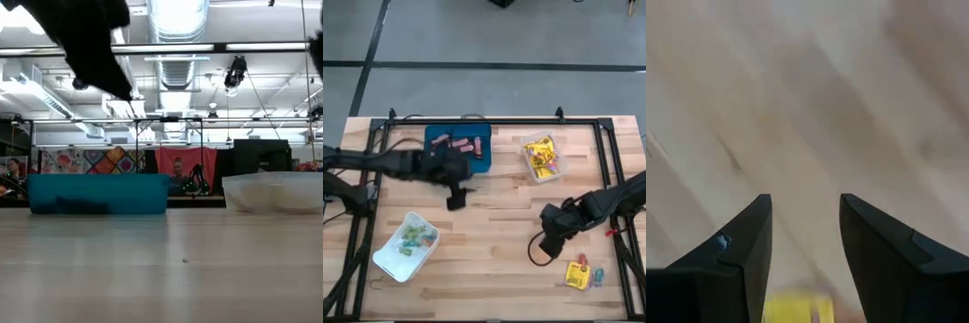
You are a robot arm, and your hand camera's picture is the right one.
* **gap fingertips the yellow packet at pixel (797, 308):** 5.0 inches
